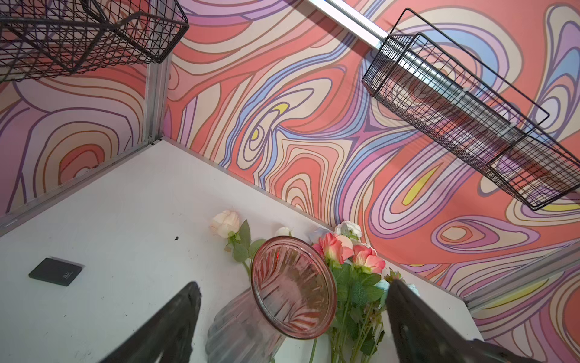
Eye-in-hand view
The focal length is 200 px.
1. fingertips to the pink vase, forward component along the gripper's pointing direction only?
0.089 metres
2. Exercise: find the lateral displacement from the fingertips to the small black card.
left 0.331 metres
3. Say whether the pink vase is left of the gripper. Yes or no?
no
